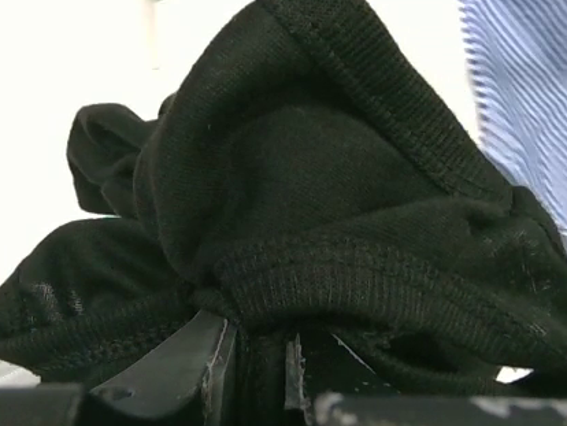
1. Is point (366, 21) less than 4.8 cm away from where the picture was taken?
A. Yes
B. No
B.
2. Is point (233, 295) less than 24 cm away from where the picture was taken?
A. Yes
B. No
A.
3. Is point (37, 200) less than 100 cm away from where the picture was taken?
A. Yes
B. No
A.
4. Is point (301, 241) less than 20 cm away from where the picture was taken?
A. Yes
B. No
A.
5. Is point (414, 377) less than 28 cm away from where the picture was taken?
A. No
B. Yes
B.
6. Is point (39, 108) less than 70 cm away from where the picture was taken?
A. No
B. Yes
B.
